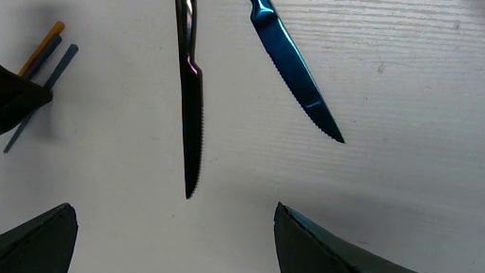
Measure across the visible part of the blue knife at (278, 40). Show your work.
Physical size: about 2.0 cm
Edges: (265, 48), (289, 35)
Apparent size = sqrt((289 - 265)^2 + (48 - 35)^2) = 27 px
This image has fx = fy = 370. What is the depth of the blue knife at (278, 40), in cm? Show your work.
Depth = focal length * physical size / apparent size = 370 * 2.0 / 27 = 27.4 cm
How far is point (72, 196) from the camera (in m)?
0.429
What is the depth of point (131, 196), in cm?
38.5
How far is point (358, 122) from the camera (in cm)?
26.5
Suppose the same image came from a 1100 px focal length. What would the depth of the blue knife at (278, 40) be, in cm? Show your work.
Depth = focal length * physical size / apparent size = 1100 * 2.0 / 27 = 81.5 cm
